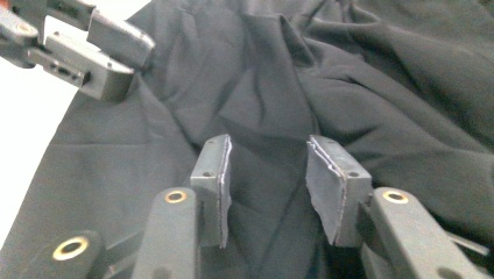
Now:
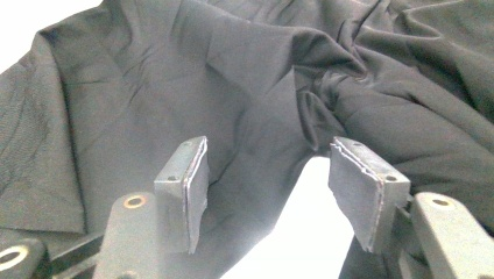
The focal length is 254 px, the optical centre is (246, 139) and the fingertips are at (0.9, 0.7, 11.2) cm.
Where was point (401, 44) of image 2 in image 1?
[344, 33]
